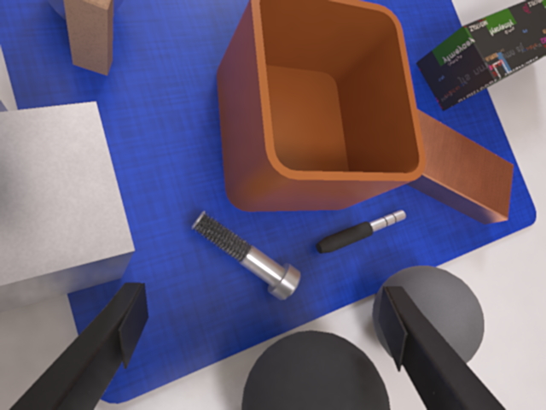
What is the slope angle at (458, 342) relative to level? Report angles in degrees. 23
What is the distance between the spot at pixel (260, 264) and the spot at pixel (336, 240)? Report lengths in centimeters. 5.2
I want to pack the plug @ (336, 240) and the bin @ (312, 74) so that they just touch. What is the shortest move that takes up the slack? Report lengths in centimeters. 1.2
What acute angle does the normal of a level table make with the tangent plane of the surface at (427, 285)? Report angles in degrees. 40
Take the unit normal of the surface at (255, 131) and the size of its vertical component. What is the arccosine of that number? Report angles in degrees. 90
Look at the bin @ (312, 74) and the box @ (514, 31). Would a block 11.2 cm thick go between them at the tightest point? no
